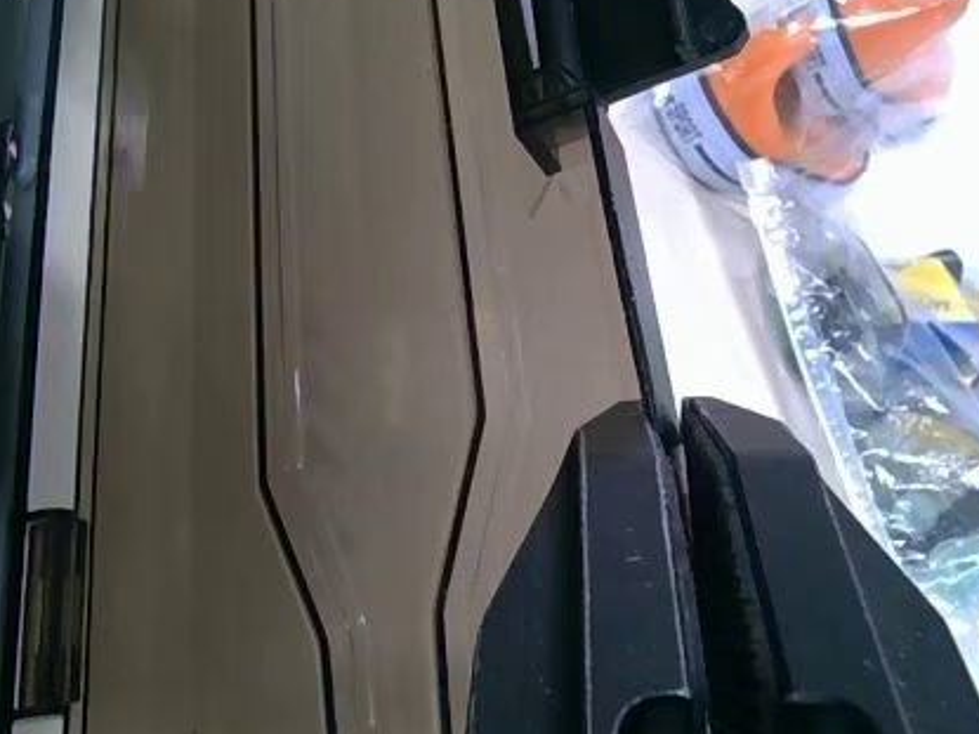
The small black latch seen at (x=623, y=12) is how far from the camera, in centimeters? 11.2 cm
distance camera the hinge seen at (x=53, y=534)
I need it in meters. 0.149 m
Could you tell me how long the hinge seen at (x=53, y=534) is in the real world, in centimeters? 3.1 cm
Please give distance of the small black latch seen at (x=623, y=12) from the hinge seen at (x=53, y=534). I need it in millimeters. 118 mm
